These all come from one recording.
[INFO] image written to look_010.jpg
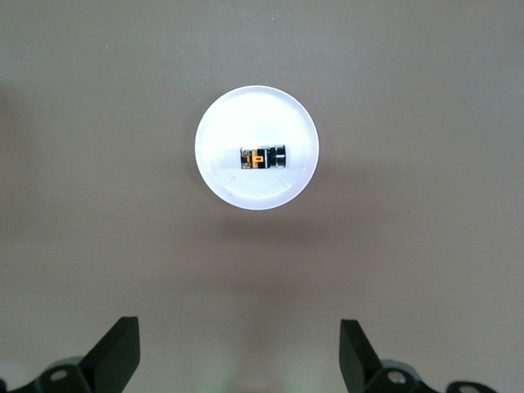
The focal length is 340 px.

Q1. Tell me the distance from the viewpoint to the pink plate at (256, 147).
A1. 0.520 m

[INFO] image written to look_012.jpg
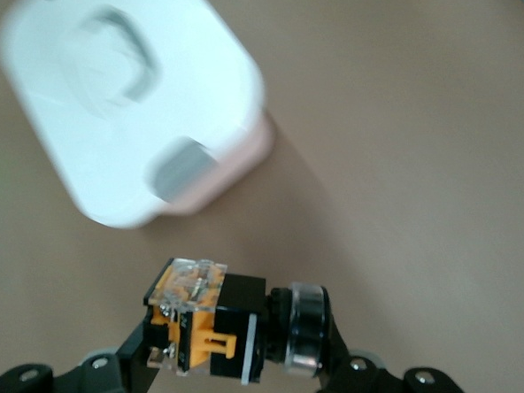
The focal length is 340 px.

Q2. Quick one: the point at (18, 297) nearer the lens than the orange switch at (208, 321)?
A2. no

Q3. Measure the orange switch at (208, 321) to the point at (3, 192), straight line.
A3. 0.671 m

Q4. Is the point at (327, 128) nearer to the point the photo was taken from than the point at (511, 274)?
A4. no

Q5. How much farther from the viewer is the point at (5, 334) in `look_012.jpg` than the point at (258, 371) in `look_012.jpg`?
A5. 0.441 m

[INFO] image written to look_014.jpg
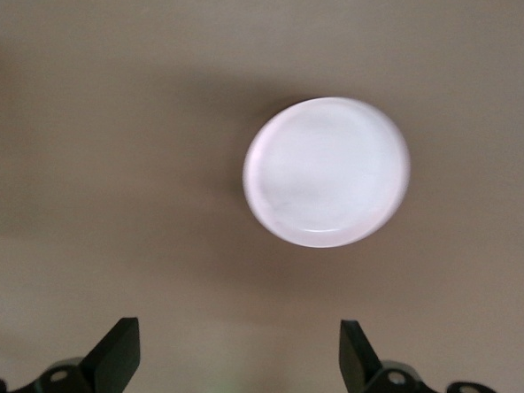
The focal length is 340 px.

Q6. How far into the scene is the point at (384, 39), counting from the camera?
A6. 0.356 m

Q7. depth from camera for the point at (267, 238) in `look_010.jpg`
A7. 0.569 m

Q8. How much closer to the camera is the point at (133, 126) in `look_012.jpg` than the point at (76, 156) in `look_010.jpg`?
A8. 0.209 m

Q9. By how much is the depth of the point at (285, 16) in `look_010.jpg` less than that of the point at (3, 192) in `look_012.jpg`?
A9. 0.129 m

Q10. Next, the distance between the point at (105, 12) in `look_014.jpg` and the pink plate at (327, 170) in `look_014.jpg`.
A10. 0.296 m

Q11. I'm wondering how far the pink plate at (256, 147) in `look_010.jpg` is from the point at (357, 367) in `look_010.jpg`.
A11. 0.427 m

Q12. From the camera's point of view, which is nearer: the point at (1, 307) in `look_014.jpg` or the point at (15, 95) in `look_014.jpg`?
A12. the point at (15, 95) in `look_014.jpg`

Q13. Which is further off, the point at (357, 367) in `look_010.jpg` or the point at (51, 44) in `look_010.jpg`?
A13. the point at (51, 44) in `look_010.jpg`

